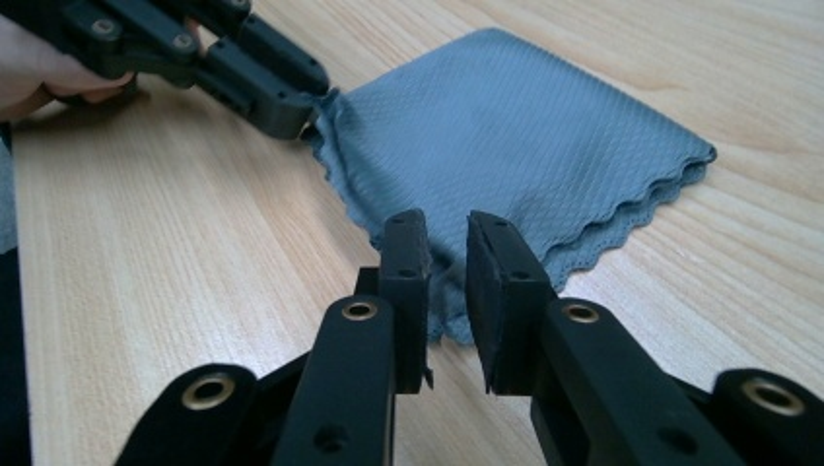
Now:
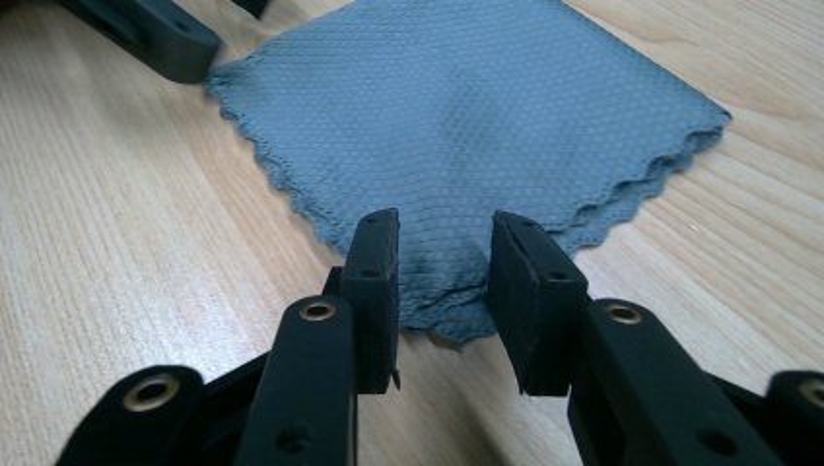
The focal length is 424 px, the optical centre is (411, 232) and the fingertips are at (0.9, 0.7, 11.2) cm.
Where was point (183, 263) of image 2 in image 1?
[245, 286]
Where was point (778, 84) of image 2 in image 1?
[767, 121]
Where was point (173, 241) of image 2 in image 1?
[239, 270]
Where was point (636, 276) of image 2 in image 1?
[623, 295]
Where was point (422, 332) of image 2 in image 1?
[452, 340]
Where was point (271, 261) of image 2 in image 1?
[313, 285]
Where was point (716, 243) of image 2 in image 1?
[700, 265]
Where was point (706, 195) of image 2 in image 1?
[693, 223]
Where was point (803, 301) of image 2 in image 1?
[782, 317]
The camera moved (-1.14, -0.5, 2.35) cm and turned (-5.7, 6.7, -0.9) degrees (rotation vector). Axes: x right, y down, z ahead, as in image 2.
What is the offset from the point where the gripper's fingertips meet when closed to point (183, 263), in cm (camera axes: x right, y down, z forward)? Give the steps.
In image 1: (245, 286)
Lens distortion: small
Corrected for the turn = (245, 286) rotated by (5.7, -6.7, 0.9) degrees = (186, 242)
Shift in y = 242 - 263 = -21 px
Pixels from centre = 242 - 232 = 10 px
Depth = (focal length · move down - pixels from centre · move ahead) / shift = (424 · (-0.5) - 10 · 2.35) / (-21) = (-212 - 23.5) / (-21) = -235.5 / (-21) = 11.2 cm
Right of the camera = (x - centre x) · depth / focal length = (183 - 411) · 11.2 / 424 = -6.0 cm
Down from the camera = (y - centre y) · depth / focal length = (263 - 232) · 11.2 / 424 = 0.8 cm
From the fingertips = (right, down, depth) - fingertips = (-6.0, 0.8, 11.2) - (0.9, 0.7, 11.2) = (-6.9, 0.1, 0.0) cm
Is that point where the fingertips would close? no
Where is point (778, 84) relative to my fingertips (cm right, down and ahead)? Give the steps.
In image 1: (767, 121)
Lens distortion: small
Corrected for the turn = (767, 121) rotated by (5.7, -6.7, 0.9) degrees = (700, 91)
Shift in x = 700 - 778 = -78 px
Pixels from centre = 700 - 411 = 289 px
Depth = (focal length · move right - pixels from centre · move ahead) / shift = (424 · (-1.14) - 289 · 2.35) / (-78) = (-483.36 - 679.15) / (-78) = -1162.51 / (-78) = 14.9 cm
Right of the camera = (x - centre x) · depth / focal length = (778 - 411) · 14.9 / 424 = 12.9 cm
Down from the camera = (y - centre y) · depth / focal length = (84 - 232) · 14.9 / 424 = -5.2 cm
From the fingertips = (right, down, depth) - fingertips = (12.9, -5.2, 14.9) - (0.9, 0.7, 11.2) = (12.0, -5.9, 3.7) cm
Is that point where the fingertips would close? no
